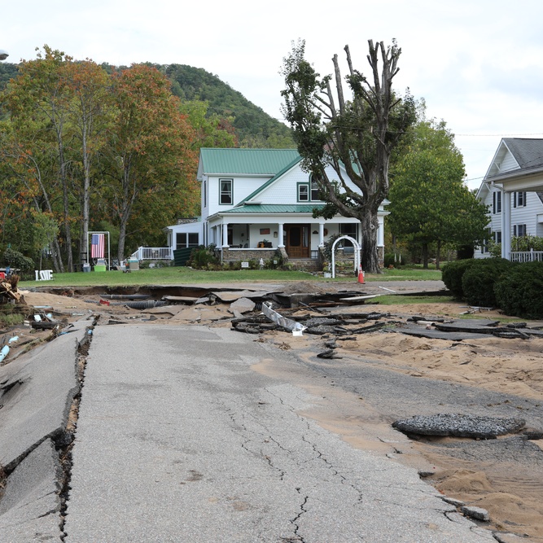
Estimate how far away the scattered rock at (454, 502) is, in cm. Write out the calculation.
Edge pixels: (439, 497), (465, 505)
Actual span ≈ 20.0 cm
Apparent span = sqrt((465 - 439)^2 + (505 - 497)^2) = 27 px
Focal length ≈ 690 px
Depth = focal length * actual span / apparent span = 690 * 20.0 / 27 = 511.1 cm
